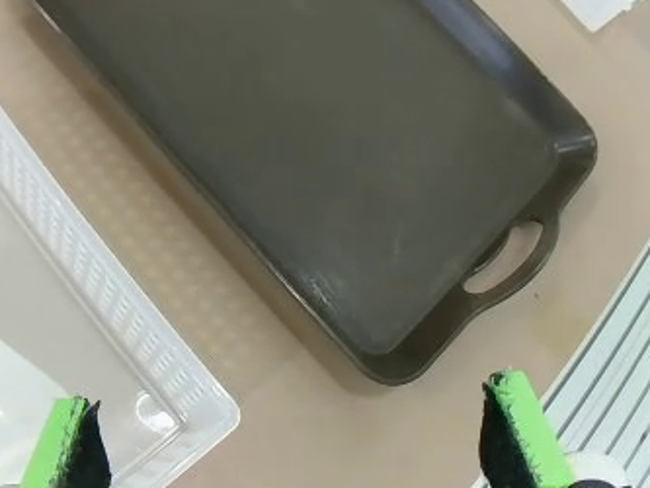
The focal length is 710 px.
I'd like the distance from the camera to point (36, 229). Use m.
0.393
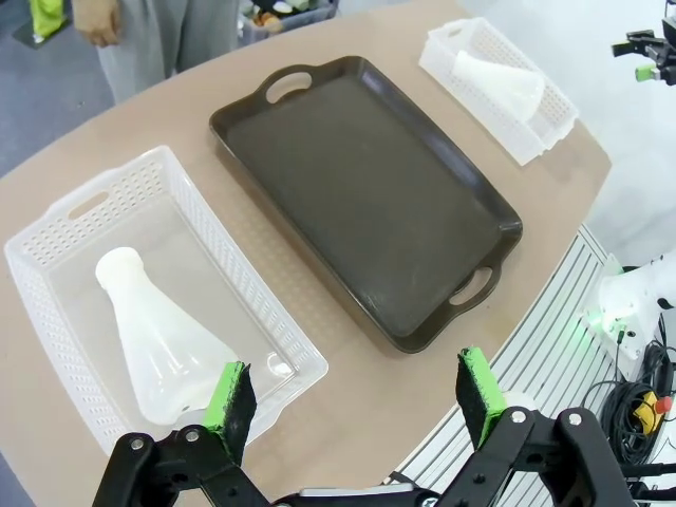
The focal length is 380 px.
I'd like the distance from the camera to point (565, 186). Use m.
0.632
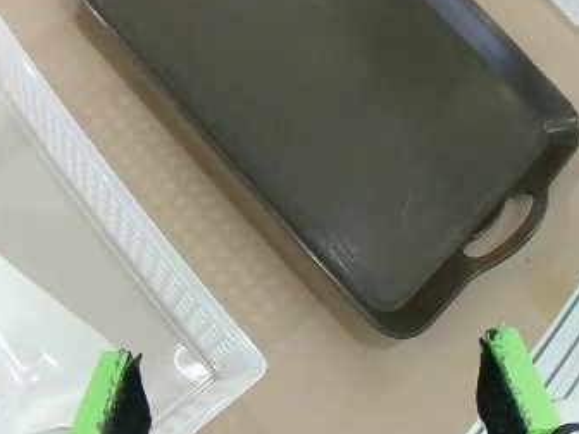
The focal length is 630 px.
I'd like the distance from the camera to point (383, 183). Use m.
0.473
